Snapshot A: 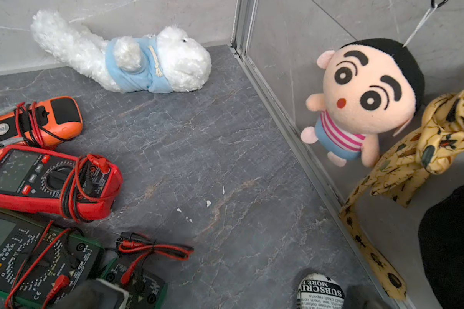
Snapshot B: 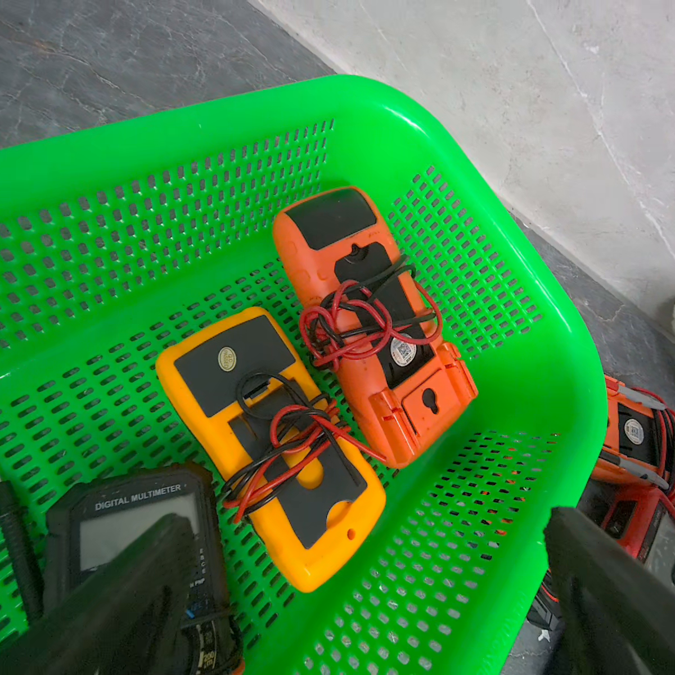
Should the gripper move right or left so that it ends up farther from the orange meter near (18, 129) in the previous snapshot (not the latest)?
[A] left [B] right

[B]

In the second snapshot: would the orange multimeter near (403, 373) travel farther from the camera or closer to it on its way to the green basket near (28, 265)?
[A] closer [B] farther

[A]

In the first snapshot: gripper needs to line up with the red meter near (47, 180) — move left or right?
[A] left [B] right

[A]

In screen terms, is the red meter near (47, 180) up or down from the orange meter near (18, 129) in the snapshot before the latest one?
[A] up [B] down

[B]

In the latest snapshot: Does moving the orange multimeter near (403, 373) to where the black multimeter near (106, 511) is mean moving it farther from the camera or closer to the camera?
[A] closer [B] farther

[A]

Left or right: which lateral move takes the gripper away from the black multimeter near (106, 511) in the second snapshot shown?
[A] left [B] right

[B]

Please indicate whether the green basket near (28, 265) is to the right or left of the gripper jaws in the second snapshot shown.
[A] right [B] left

[B]

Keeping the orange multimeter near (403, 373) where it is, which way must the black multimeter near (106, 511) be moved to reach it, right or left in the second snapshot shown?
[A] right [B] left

[A]

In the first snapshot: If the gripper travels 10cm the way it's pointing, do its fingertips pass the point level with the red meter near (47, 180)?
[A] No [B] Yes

[A]

